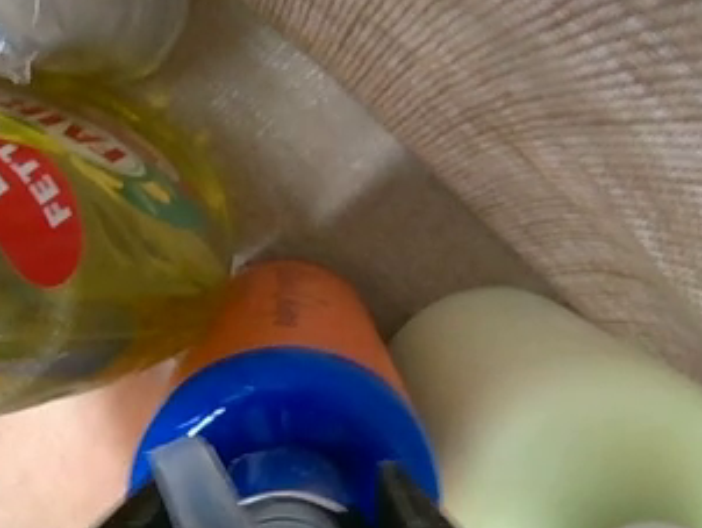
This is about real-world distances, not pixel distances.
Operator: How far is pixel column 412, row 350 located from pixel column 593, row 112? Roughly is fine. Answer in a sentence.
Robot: The estimated distance from pixel column 593, row 112 to pixel column 412, row 350 is 5 inches.
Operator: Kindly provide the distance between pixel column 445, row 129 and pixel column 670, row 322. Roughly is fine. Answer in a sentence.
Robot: Pixel column 445, row 129 and pixel column 670, row 322 sit about 3 inches from each other.
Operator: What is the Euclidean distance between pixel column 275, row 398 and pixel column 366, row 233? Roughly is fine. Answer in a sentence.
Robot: The distance of pixel column 275, row 398 from pixel column 366, row 233 is about 5 inches.
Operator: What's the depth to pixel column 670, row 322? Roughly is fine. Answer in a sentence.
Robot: The camera is separated from pixel column 670, row 322 by 8 inches.
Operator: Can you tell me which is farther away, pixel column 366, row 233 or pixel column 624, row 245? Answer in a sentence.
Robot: Between pixel column 366, row 233 and pixel column 624, row 245, the more distant from the lens is pixel column 366, row 233.
